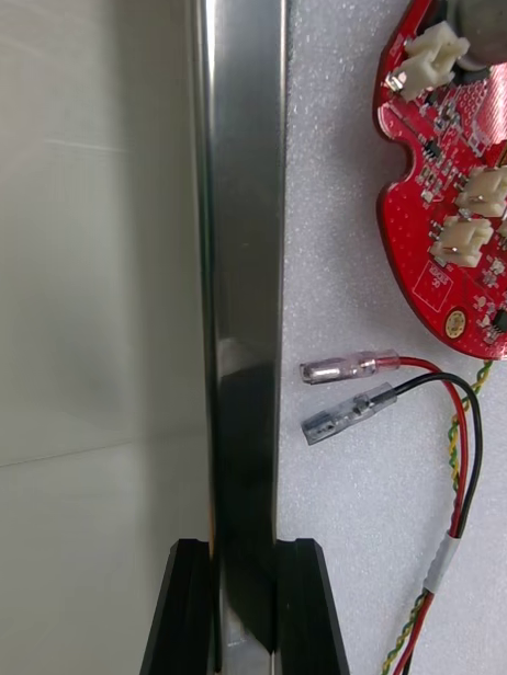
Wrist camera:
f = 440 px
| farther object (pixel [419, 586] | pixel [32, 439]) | pixel [419, 586] |
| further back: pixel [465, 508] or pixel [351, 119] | pixel [465, 508] |
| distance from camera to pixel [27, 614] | 12.0 cm |
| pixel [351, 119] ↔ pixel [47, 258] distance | 7.6 cm |
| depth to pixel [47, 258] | 9.2 cm |
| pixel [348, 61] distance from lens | 9.6 cm |
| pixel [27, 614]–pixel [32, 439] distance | 5.8 cm |
